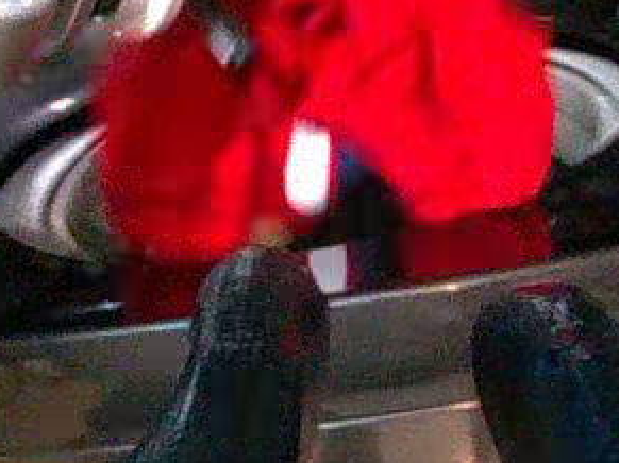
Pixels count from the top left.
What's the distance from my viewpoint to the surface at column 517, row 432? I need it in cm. around 8.4 centimeters
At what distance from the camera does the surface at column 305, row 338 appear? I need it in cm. around 8.7 centimeters
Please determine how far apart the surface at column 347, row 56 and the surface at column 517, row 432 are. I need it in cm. around 33.7 centimeters
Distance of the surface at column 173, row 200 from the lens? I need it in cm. around 44.0 centimeters
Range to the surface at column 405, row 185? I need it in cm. around 41.8 centimeters
